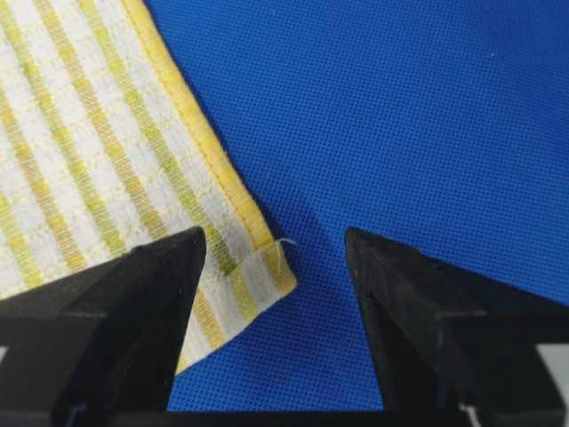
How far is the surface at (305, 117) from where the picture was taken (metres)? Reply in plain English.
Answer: Roughly 0.21 m from the viewpoint.
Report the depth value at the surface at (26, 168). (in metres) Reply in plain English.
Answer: Somewhere near 0.20 m.
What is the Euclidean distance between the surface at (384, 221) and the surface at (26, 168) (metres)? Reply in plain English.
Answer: Best guess: 0.12 m.
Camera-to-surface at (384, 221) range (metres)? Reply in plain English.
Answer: 0.20 m, roughly.
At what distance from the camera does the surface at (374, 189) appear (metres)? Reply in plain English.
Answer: The surface at (374, 189) sits about 0.20 m away.
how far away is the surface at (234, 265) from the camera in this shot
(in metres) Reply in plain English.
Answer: Its depth is about 0.19 m.
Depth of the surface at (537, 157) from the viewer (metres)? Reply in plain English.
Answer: Looks like 0.20 m.
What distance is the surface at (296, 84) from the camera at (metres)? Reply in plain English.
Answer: I'd say 0.21 m.
